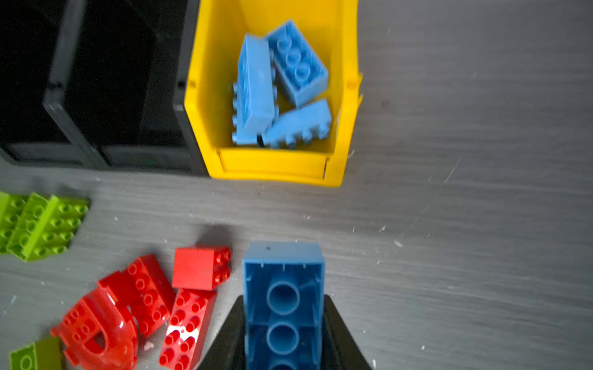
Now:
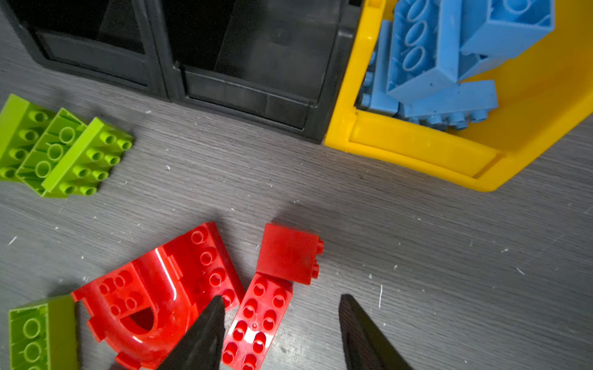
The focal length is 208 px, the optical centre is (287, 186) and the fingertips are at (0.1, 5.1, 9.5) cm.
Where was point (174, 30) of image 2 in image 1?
[85, 125]
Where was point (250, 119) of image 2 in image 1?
[157, 171]
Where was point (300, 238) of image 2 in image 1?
[202, 254]
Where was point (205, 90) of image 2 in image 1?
[120, 158]
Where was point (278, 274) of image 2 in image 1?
[191, 287]
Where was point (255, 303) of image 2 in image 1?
[182, 312]
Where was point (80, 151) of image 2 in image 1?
[45, 222]
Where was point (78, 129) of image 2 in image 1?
[45, 205]
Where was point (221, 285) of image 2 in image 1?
[153, 303]
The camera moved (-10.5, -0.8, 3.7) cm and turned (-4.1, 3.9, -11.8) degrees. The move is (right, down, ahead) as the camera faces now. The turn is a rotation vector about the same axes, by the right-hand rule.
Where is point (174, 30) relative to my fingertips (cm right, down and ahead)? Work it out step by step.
Same point in image 1: (85, 125)
Lens distortion: small
Corrected for the turn = (85, 125) rotated by (4.1, -3.9, 11.8) degrees = (69, 57)
Shift in x = 69 - 174 = -105 px
Pixels from centre = 69 - 287 = -218 px
Depth = (focal length * move right - pixels from centre * move ahead) / shift = (208 * (-10.5) - (-218) * 3.7) / (-105) = (-2184 - (-806.6)) / (-105) = -1377.4 / (-105) = 13.1 cm
Right of the camera ~ -7.1 cm
Down from the camera ~ -9.2 cm
Offset = (right, down, depth) - fingertips = (-7.1, -9.2, 13.1) - (0.1, 5.1, 9.5) = (-7.2, -14.3, 3.6) cm
Is that point where the fingertips would close? no
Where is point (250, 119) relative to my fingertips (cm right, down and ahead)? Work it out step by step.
Same point in image 1: (157, 171)
Lens distortion: small
Corrected for the turn = (157, 171) rotated by (4.1, -3.9, 11.8) degrees = (143, 126)
Shift in x = 143 - 250 = -107 px
Pixels from centre = 143 - 287 = -144 px
Depth = (focal length * move right - pixels from centre * move ahead) / shift = (208 * (-10.5) - (-144) * 3.7) / (-107) = (-2184 - (-532.8)) / (-107) = -1651.2 / (-107) = 15.4 cm
Right of the camera ~ -2.7 cm
Down from the camera ~ -4.6 cm
Offset = (right, down, depth) - fingertips = (-2.7, -4.6, 15.4) - (0.1, 5.1, 9.5) = (-2.8, -9.7, 5.9) cm
Is that point where the fingertips would close? no
